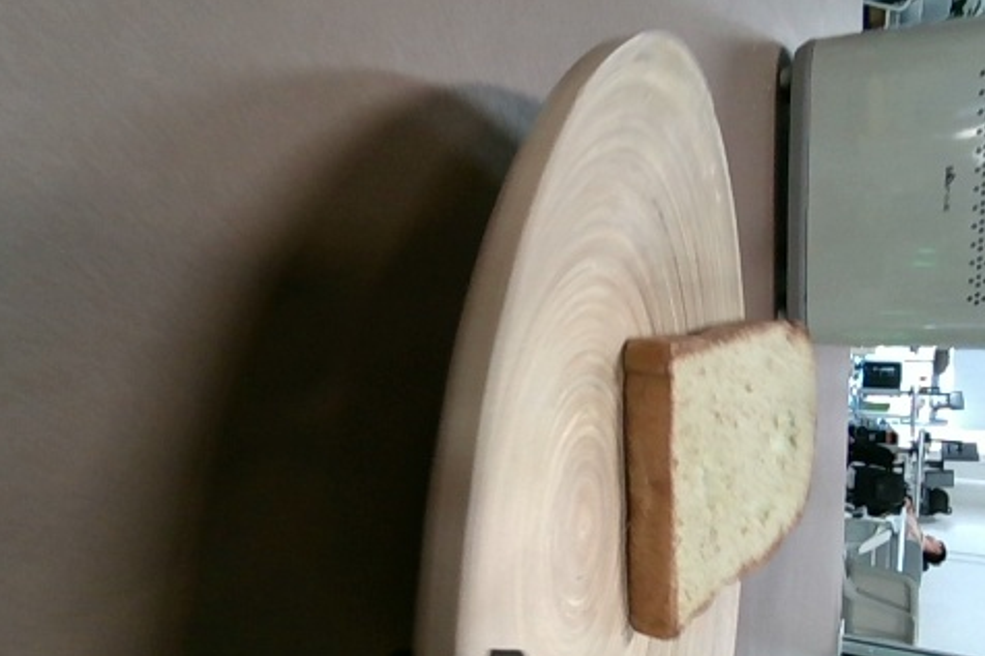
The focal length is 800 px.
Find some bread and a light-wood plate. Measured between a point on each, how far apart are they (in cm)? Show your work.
Bread: pixel (723, 396), depth ≈ 30.8 cm
Light-wood plate: pixel (613, 245), depth ≈ 25.6 cm
Difference in the image plane ≈ 6.9 cm
Depth difference = 30.8 - 25.6 = 5.2 cm
Straight-line distance = sqrt(difference in the image plane^2 + depth difference^2) = sqrt(6.9^2 + 5.2^2) = 8.6 cm
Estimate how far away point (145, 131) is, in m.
0.132
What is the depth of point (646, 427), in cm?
28.2
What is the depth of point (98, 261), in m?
0.126
